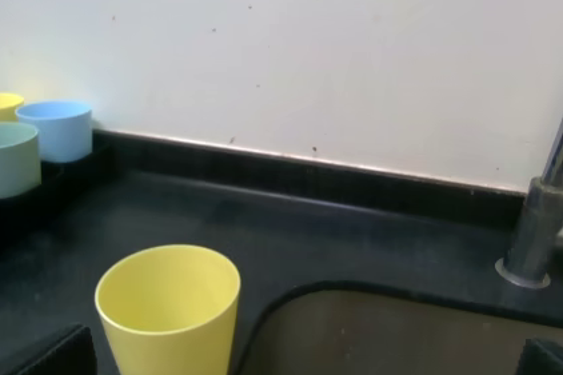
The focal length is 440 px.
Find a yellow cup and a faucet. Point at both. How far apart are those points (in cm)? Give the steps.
Yellow cup: at (168, 291), depth ~ 27.0 cm
Faucet: at (550, 228), depth ~ 36.1 cm
Difference across the image ~ 28.9 cm
Depth difference = 36.1 - 27.0 = 9.1 cm
Distance = sqrt(difference across the image**2 + depth difference**2) = sqrt(28.9**2 + 9.1**2) = 30.3 cm
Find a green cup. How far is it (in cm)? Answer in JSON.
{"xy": [6, 151], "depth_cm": 38.2}
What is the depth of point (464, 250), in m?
0.433
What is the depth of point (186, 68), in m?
0.489
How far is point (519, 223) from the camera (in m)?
0.382
